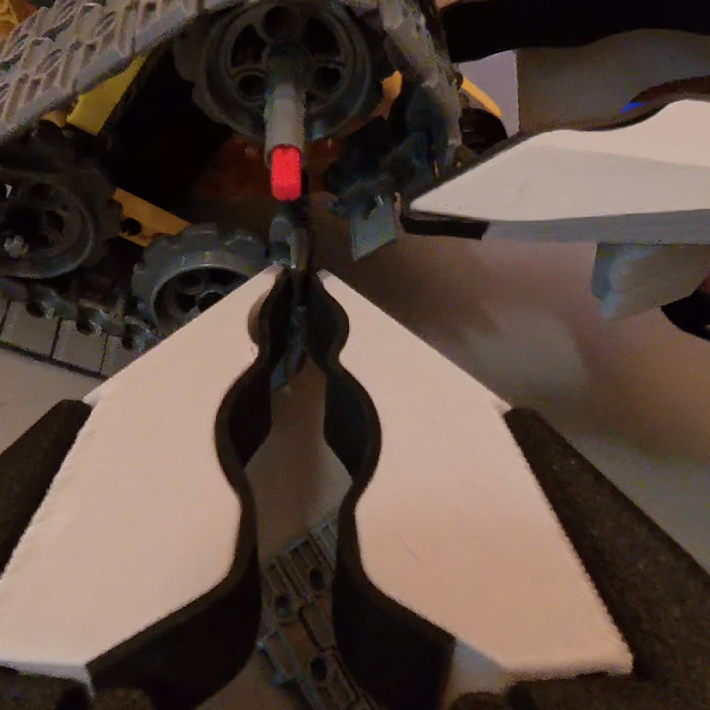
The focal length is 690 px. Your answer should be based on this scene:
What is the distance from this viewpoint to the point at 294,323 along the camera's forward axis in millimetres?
124

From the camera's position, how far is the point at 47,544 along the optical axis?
0.074 meters

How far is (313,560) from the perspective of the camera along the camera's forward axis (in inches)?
6.87

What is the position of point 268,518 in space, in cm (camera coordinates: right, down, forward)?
(-2.3, 4.2, 17.9)

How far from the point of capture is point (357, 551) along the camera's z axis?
0.075 metres

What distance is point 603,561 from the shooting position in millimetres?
76

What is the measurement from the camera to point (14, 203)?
127 mm

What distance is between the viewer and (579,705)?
0.063 m

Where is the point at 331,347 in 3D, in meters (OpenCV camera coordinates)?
(-0.005, -0.002, 0.126)

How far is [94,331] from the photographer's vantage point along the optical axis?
159mm

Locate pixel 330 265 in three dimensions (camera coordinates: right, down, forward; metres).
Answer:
(-0.010, -0.032, 0.240)

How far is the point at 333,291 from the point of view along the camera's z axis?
0.121m
